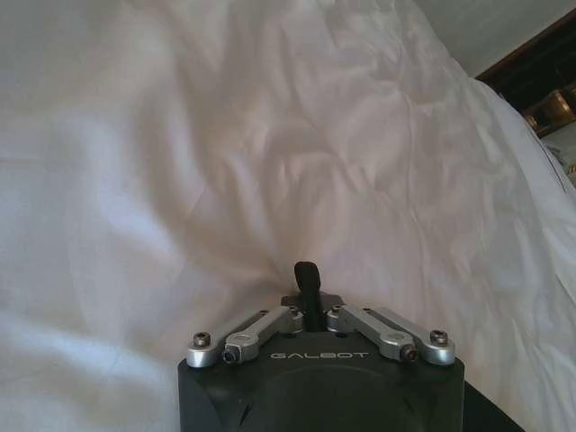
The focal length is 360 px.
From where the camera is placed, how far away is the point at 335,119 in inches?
14.17

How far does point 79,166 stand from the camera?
0.477 ft

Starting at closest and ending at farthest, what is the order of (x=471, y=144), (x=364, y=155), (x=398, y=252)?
(x=398, y=252), (x=364, y=155), (x=471, y=144)

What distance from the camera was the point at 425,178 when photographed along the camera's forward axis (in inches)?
17.07

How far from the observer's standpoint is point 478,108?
3.338 feet

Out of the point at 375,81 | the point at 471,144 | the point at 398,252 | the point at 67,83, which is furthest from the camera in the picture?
the point at 471,144

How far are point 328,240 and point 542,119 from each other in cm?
250.2

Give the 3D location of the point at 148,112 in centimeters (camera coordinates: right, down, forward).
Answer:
(-7.1, -5.5, 17.7)

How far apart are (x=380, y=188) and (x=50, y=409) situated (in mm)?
299

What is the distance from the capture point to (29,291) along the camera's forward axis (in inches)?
4.69

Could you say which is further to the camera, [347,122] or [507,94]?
[507,94]

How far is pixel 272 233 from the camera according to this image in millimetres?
211

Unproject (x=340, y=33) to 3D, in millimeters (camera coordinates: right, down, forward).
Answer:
(67, -244, 459)

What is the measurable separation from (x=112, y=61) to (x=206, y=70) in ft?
0.227

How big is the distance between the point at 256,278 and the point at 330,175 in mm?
128

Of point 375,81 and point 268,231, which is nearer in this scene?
point 268,231

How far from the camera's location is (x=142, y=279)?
13.8 cm

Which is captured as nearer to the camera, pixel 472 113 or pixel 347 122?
pixel 347 122

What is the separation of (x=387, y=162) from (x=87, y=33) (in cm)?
29.2

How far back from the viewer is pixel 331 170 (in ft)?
0.958

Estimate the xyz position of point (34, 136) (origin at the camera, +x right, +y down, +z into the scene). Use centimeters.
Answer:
(-10.1, -3.4, 14.0)

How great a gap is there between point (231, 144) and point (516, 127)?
1.319 meters

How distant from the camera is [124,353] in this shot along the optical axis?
123 millimetres
